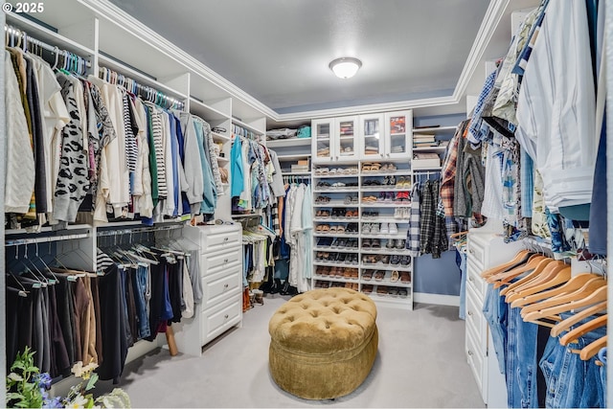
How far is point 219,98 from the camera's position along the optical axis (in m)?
3.07

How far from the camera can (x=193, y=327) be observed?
97.6 inches

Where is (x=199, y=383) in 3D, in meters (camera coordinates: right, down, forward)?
(-0.71, 1.20, 2.10)

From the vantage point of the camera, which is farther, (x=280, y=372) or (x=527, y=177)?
(x=280, y=372)

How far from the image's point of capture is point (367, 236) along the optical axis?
376cm

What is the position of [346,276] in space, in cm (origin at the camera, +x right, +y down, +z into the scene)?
(49, 88, 387)

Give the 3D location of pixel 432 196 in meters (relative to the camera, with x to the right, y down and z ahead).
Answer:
(1.35, -0.08, 3.37)

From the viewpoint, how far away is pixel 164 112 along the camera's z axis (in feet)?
7.18

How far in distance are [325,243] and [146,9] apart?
9.71ft

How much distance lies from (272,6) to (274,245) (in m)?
2.61

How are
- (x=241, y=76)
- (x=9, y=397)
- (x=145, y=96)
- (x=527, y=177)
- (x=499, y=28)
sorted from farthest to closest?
(x=241, y=76) → (x=145, y=96) → (x=499, y=28) → (x=527, y=177) → (x=9, y=397)

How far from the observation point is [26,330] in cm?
139

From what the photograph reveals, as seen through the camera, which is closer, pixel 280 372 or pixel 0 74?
pixel 0 74

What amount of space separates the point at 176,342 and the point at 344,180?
2663 mm

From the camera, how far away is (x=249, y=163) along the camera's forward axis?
10.8ft

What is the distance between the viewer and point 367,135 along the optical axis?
3732mm

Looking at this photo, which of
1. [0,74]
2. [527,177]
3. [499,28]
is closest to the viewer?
[0,74]

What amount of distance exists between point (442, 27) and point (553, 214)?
84.7 inches

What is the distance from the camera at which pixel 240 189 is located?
3.06 meters

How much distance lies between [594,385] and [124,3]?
3.10m

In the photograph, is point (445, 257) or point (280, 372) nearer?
point (280, 372)

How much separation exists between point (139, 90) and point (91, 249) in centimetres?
111

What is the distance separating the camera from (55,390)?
1.89 metres
